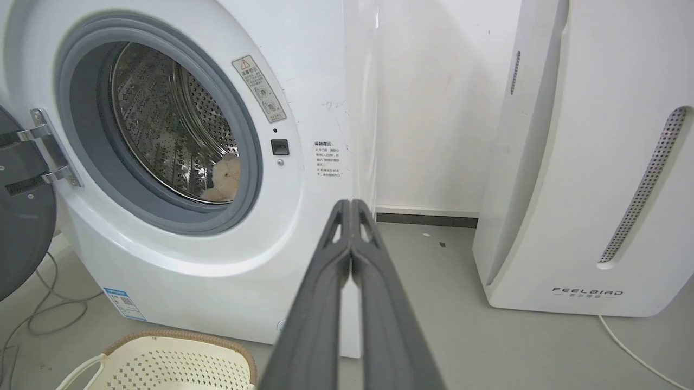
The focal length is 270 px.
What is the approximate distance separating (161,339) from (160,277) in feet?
0.380

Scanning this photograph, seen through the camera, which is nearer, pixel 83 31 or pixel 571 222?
pixel 83 31

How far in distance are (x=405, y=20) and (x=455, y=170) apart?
0.446 metres

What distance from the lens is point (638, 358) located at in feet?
1.722

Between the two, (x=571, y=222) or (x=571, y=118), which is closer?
(x=571, y=118)

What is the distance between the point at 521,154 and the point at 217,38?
20.42 inches

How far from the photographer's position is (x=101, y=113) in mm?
453

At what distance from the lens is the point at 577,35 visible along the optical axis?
35.0 cm

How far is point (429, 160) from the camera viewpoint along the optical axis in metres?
0.835

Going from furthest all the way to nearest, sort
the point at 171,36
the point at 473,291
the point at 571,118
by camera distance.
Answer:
the point at 473,291
the point at 571,118
the point at 171,36

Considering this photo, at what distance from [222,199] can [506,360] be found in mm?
720

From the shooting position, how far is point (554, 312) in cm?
62.1

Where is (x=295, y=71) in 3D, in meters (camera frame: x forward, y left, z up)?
(0.286, 0.054, 0.130)

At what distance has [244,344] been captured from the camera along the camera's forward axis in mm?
606

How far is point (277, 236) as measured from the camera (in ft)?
1.421

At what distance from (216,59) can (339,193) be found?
21.8 cm

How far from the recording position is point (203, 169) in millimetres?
659

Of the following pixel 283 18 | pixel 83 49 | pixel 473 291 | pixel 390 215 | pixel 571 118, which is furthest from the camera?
pixel 390 215

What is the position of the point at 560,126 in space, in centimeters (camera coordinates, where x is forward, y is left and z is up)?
(40.6, -33.4, 10.2)

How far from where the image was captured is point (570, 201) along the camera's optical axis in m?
0.459

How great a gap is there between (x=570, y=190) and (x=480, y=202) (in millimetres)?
428

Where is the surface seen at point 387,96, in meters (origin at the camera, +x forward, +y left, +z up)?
(0.761, -0.120, 0.274)
